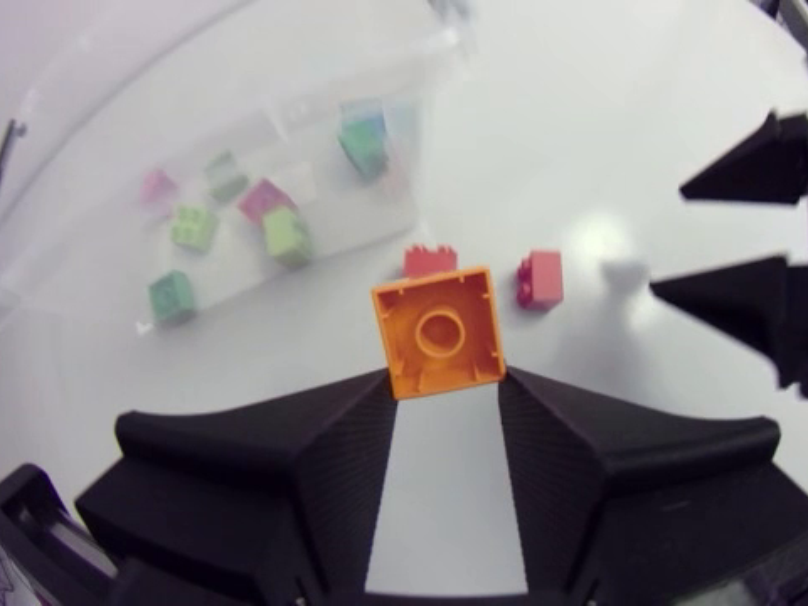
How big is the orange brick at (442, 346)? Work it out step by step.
Actual size ≈ 3.2 cm
Edges: (429, 277), (451, 389)
Size in pixels = √((451 - 429)² + (389 - 277)²) = 114 px
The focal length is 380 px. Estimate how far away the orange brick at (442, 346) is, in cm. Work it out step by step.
Depth = focal length · actual size / size in pixels = 380 · 3.2 / 114 = 10.7 cm
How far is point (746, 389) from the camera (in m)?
0.23
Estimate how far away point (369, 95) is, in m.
0.10
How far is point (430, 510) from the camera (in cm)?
21.3
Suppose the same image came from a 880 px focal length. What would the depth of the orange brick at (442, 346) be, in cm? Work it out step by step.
Depth = focal length · actual size / size in pixels = 880 · 3.2 / 114 = 24.7 cm
